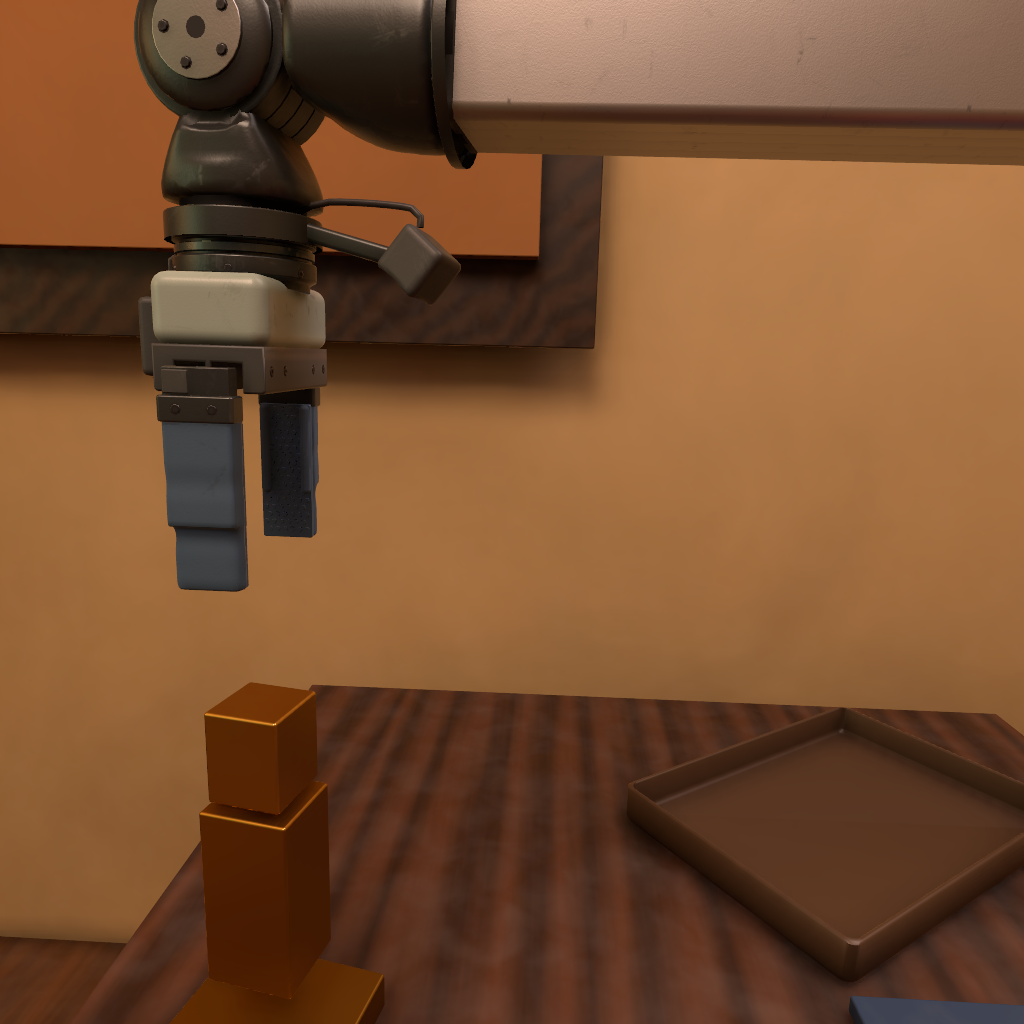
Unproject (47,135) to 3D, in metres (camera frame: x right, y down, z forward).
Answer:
(-0.526, -0.426, 0.867)

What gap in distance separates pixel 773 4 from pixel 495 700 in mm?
820

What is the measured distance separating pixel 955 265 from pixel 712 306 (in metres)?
0.299

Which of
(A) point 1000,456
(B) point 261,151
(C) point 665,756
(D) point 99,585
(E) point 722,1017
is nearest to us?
(B) point 261,151

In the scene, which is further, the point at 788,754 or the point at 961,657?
the point at 961,657

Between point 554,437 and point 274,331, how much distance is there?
69.9cm

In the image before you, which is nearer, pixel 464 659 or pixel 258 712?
pixel 258 712

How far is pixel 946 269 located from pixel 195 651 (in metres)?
1.116

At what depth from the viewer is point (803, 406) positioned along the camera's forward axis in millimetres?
989

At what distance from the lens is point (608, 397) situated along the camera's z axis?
0.997 meters

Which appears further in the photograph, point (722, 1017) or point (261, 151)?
point (722, 1017)

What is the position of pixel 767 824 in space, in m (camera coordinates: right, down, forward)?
(0.239, 0.292, 0.716)

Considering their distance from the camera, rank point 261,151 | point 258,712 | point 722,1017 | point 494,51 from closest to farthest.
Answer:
1. point 494,51
2. point 261,151
3. point 258,712
4. point 722,1017

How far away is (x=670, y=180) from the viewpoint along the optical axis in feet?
3.092

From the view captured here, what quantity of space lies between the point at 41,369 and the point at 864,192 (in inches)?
42.51

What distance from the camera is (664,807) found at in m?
0.739

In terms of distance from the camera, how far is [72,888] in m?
1.175

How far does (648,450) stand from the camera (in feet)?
3.307

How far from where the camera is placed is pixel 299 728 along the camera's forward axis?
0.436 m

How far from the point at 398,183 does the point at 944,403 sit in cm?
72.9

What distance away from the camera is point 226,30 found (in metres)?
0.306

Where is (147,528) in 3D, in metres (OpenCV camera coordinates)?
(-0.503, 0.023, 1.058)

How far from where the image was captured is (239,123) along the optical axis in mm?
319
